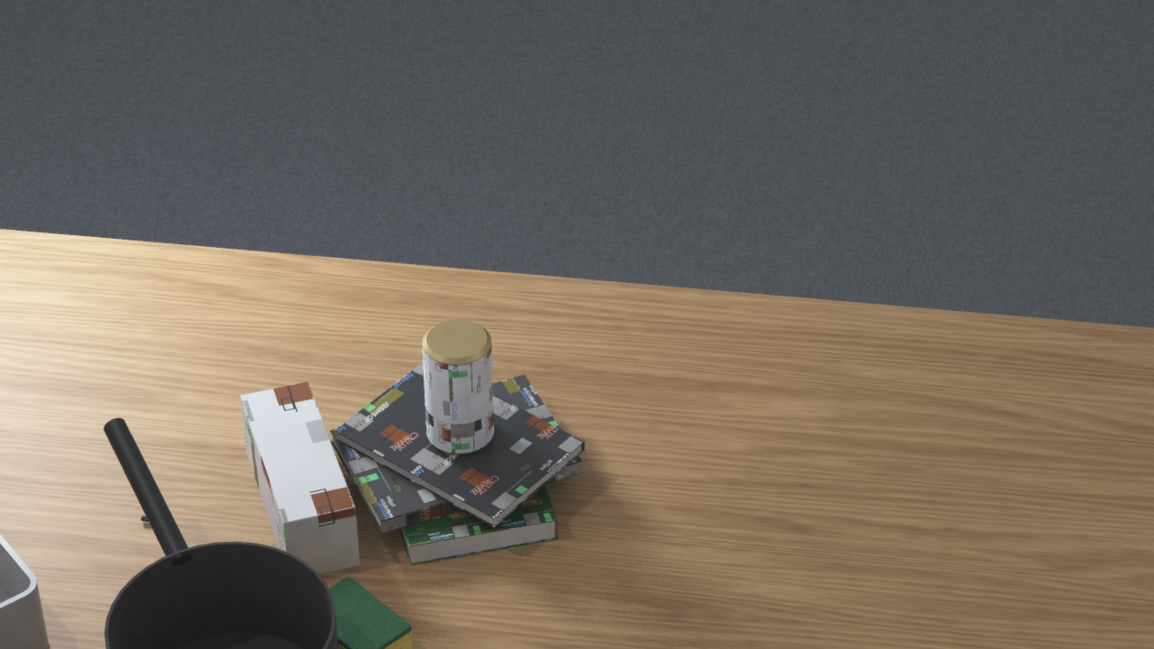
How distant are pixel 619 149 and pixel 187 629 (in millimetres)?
2322

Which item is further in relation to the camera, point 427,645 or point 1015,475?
point 1015,475

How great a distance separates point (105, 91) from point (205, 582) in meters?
2.521

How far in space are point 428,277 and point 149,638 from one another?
624mm

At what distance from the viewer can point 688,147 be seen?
4.481 m

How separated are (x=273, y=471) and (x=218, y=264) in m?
0.442

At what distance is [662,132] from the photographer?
4519 mm

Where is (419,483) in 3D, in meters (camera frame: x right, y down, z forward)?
(-0.152, 0.154, 2.395)

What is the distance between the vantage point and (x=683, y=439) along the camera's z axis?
8.237 ft

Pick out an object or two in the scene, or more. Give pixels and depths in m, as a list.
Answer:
- can (458, 386): 2.352 m

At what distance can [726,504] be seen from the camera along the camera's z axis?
7.993 feet

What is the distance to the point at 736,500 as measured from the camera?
244.0 centimetres

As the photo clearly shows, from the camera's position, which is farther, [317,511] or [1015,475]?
[1015,475]

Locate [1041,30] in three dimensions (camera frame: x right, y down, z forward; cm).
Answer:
(89.8, -56.9, 478.9)

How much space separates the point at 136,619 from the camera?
2.215 meters

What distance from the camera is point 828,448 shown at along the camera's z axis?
8.203 feet

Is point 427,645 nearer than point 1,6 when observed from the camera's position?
Yes

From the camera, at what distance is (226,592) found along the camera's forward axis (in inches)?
89.12
